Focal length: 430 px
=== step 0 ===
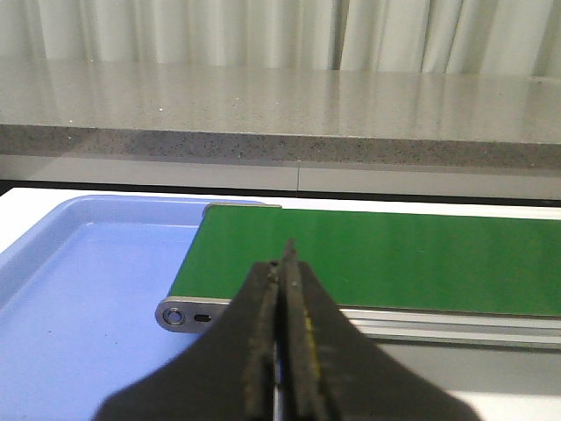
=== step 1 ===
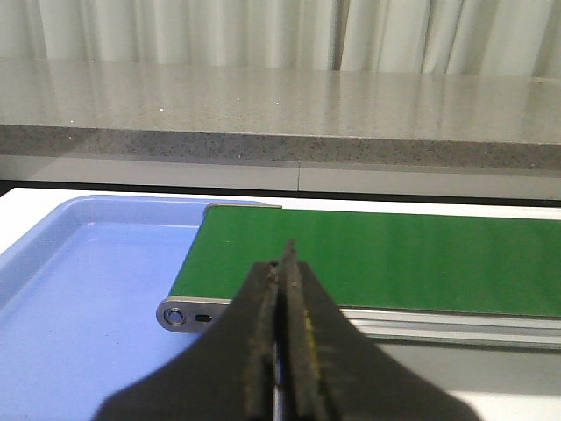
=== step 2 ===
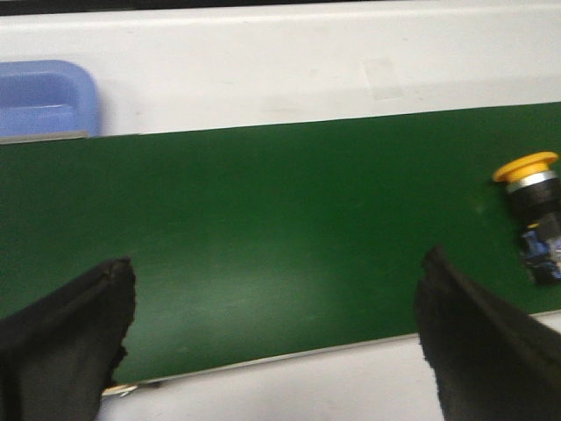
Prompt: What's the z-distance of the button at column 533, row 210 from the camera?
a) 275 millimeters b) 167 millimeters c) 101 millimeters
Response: a

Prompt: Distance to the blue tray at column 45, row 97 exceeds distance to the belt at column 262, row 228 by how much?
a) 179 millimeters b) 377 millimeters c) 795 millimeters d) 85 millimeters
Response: d

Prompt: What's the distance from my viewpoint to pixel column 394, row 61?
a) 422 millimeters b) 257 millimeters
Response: a

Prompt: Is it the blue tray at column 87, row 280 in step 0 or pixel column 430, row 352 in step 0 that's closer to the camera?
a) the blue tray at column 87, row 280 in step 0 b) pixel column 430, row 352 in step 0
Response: b

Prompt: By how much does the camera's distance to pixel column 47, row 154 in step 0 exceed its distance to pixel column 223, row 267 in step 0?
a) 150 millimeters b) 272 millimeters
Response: b

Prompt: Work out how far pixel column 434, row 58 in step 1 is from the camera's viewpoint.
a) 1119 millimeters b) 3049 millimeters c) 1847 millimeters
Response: a

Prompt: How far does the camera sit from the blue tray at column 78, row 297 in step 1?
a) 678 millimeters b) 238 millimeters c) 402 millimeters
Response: c

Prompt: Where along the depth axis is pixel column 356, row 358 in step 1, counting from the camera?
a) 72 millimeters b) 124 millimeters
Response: a

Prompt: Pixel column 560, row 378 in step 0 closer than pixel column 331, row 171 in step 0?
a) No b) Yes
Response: b

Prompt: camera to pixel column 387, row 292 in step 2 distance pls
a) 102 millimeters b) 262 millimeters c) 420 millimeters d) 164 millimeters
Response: b

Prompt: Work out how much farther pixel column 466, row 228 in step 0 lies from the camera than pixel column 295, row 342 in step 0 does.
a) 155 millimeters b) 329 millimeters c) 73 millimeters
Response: b

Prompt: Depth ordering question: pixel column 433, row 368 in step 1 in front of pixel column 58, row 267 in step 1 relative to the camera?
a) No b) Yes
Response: b

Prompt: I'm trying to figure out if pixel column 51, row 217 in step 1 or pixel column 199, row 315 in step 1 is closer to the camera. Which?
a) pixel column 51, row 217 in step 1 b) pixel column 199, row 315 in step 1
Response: b

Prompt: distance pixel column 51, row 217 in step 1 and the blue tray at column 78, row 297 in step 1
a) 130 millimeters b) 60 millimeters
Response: a

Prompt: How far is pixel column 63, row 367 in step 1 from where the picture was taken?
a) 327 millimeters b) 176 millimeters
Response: a

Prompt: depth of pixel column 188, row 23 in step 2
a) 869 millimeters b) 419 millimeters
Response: b

